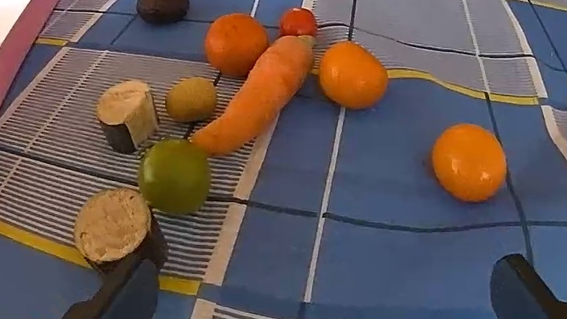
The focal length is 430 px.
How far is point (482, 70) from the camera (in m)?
0.280
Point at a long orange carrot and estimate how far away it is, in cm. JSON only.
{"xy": [263, 92], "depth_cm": 22.2}
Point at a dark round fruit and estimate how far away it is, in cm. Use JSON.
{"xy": [164, 1], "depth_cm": 29.5}
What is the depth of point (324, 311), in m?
0.155
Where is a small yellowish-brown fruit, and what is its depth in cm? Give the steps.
Location: (190, 98)
Edges: (191, 76), (191, 122)
Size in pixels = 122 − 76 = 46 px
Actual size ≈ 2.5 cm
Depth = focal length × actual size / size in pixels = 430 × 2.5 / 46 = 23.4 cm
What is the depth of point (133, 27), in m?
0.300
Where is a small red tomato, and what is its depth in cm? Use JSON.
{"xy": [299, 21], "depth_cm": 27.8}
